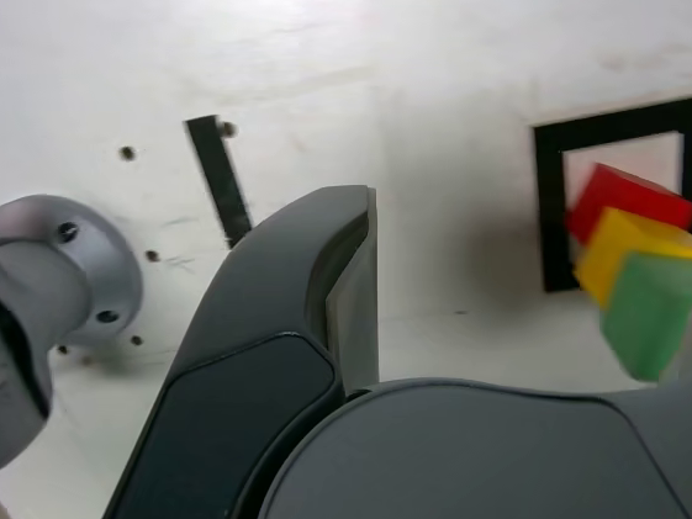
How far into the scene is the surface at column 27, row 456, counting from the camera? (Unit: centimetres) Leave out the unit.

40.5

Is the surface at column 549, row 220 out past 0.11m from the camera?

Yes.

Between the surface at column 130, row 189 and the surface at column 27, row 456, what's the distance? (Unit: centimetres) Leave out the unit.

26.7

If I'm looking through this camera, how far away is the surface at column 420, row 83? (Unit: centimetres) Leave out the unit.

25.8

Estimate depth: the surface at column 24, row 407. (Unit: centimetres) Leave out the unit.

24.1

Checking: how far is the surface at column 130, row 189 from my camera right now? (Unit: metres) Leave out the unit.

0.299

